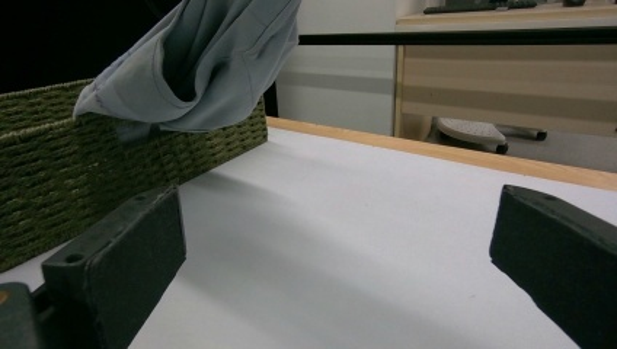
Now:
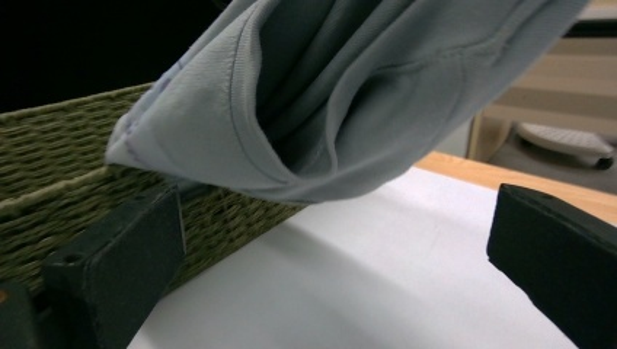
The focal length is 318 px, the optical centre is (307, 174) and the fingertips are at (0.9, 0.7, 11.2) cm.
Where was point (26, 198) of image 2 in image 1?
[24, 132]
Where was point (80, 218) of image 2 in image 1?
[59, 149]
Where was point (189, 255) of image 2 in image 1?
[135, 187]
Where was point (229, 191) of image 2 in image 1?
[162, 138]
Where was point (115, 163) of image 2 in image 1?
[85, 112]
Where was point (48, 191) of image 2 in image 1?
[39, 128]
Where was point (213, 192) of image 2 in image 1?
[151, 142]
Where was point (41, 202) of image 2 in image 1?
[33, 136]
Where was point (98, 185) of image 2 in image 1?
[70, 128]
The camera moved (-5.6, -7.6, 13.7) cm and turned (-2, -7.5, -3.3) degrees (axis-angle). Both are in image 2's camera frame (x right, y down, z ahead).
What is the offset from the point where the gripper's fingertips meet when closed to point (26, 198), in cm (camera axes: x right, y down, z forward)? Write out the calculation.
Match in image 1: (24, 132)
Lens distortion: small
Corrected for the turn = (24, 132) rotated by (2, 7.5, 3.3) degrees = (93, 112)
Parallax in y = 112 − 198 = -86 px
Pixels from centre = 112 − 174 = -62 px
Depth = (focal length × move down − pixels from centre × move ahead) / parallax = (318 × (-7.6) − (-62) × 13.7) / (-86) = (-2416.8 − (-849.4)) / (-86) = -1567.4 / (-86) = 18.2 cm
Right of the camera ≈ -16.3 cm
Down from the camera ≈ 1.4 cm
Offset = (right, down, depth) − fingertips = (-16.3, 1.4, 18.2) − (0.9, 0.7, 11.2) = (-17.2, 0.7, 7.0) cm
Between the fingers? no
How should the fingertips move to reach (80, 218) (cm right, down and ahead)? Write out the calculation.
Match in image 1: (59, 149)
Lens distortion: small
Corrected for the turn = (59, 149) rotated by (2, 7.5, 3.3) degrees = (121, 128)
Parallax in y = 128 − 218 = -90 px
Pixels from centre = 128 − 174 = -46 px
Depth = (focal length × move down − pixels from centre × move ahead) / parallax = (318 × (-7.6) − (-46) × 13.7) / (-90) = (-2416.8 − (-630.2)) / (-90) = -1786.6 / (-90) = 19.9 cm
Right of the camera ≈ -14.4 cm
Down from the camera ≈ 2.8 cm
Offset = (right, down, depth) − fingertips = (-14.4, 2.8, 19.9) − (0.9, 0.7, 11.2) = (-15.3, 2.1, 8.7) cm
Between the fingers? no
